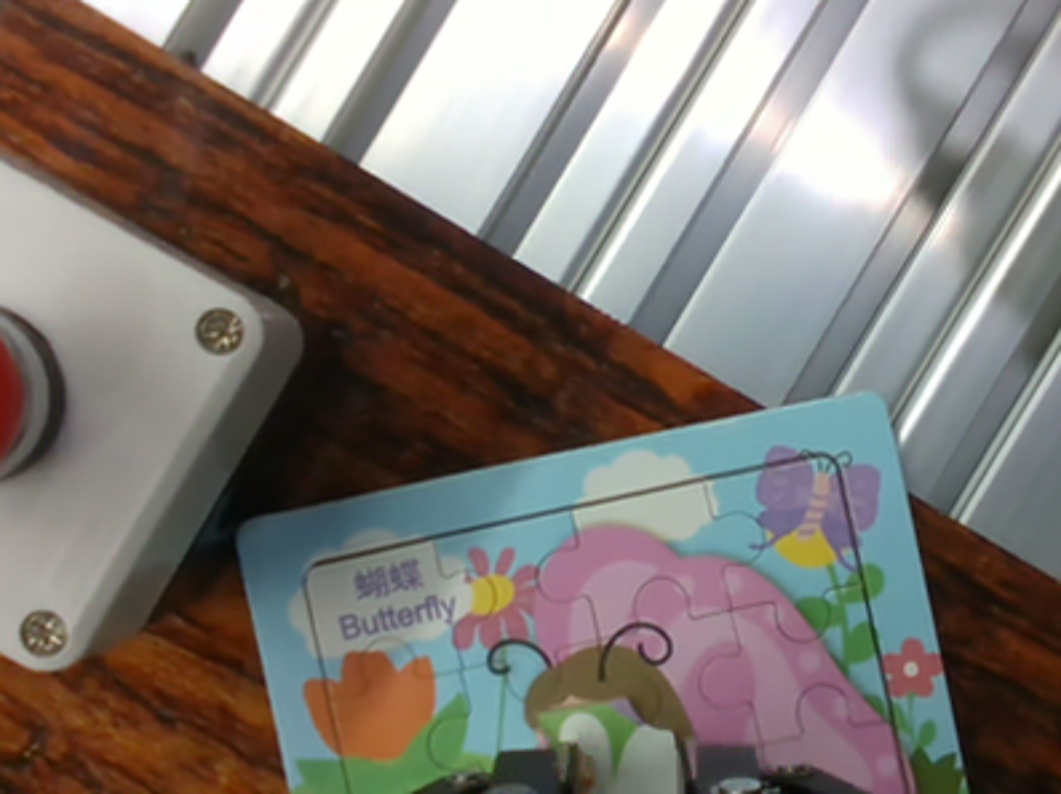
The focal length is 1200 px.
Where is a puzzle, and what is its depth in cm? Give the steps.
Pixel: (693, 624)
Endpoints: (282, 741), (926, 609)
Span in pixels = √((926 - 282)² + (741 - 609)²) = 657 px
Physical span ≈ 14.7 cm
Depth = focal length × physical span / span in pixels = 1200 × 14.7 / 657 = 26.8 cm
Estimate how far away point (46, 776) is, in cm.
26.8
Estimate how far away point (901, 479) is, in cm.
27.4
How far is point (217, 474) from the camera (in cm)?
21.9
